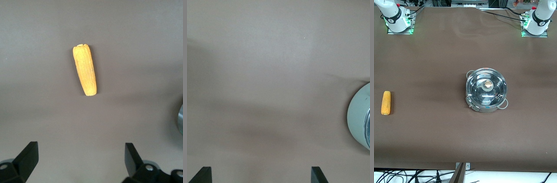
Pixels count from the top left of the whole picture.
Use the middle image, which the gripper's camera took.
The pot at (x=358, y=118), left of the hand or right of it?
right

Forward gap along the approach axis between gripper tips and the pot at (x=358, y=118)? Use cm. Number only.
34

